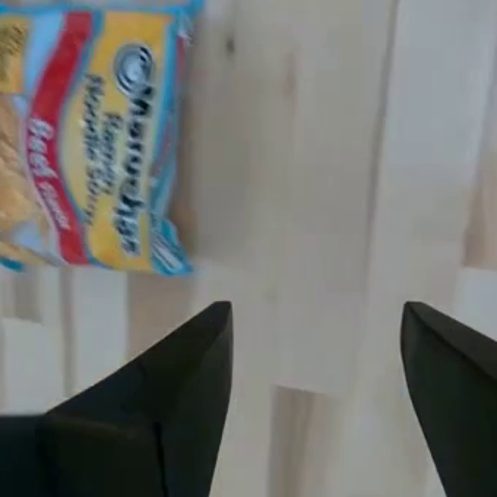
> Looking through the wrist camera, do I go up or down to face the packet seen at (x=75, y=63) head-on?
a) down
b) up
b
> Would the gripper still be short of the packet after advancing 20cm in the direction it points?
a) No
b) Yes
a
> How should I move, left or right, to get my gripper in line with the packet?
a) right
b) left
b
